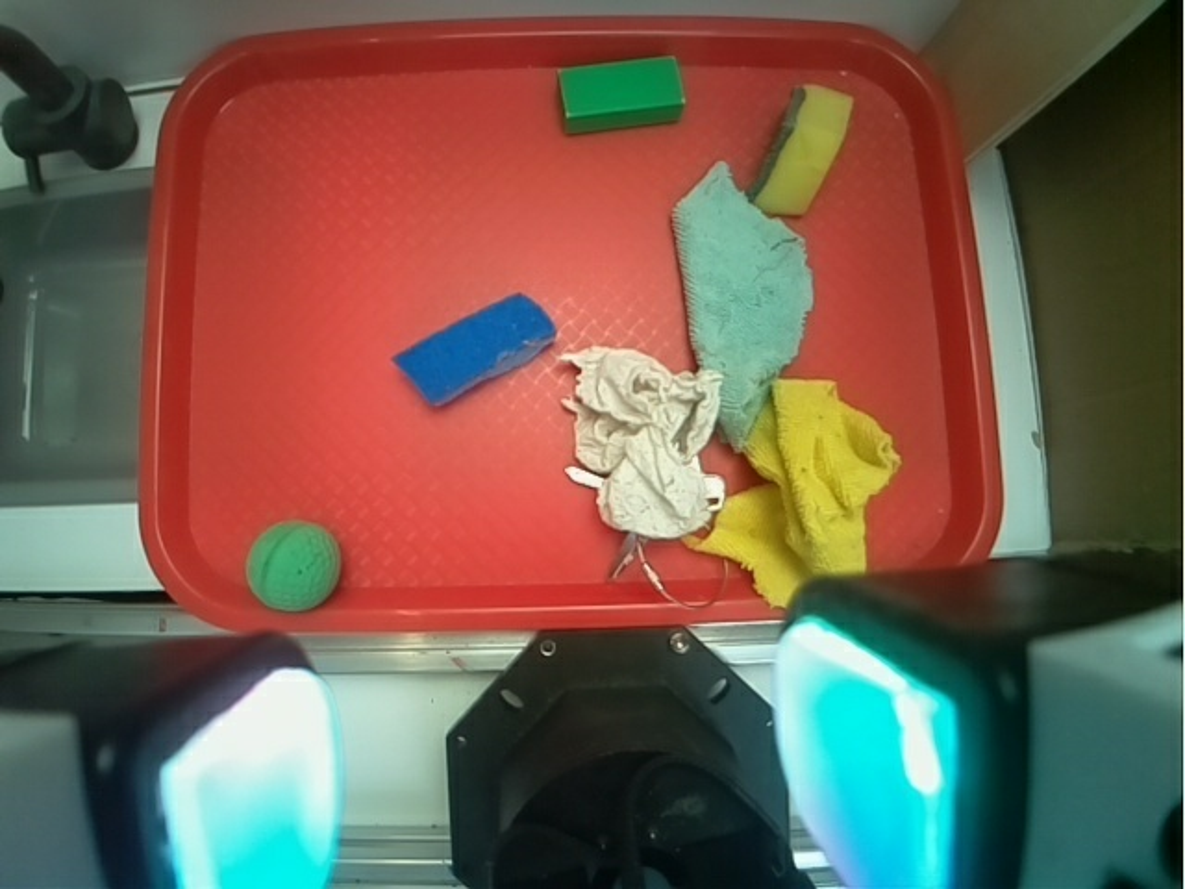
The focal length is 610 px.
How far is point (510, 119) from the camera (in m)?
0.30
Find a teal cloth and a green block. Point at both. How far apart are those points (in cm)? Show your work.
Teal cloth: at (743, 299), depth ≈ 28.8 cm
Green block: at (621, 91), depth ≈ 29.5 cm
Gap in the image plane ≈ 12.0 cm
Depth gap = 29.5 - 28.8 = 0.7 cm
Total distance = √(gap in the image plane² + depth gap²) = √(12.0² + 0.7²) = 12.0 cm
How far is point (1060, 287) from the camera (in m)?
0.29
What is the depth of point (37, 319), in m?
0.29
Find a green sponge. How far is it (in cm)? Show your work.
Pixel: (808, 150)
Edges: (780, 215), (830, 89)
Size in the image = √((830 - 780)² + (215 - 89)²) = 136 px
Physical size ≈ 6.2 cm
Depth = focal length × physical size / size in the image = 610 × 6.2 / 136 = 27.8 cm
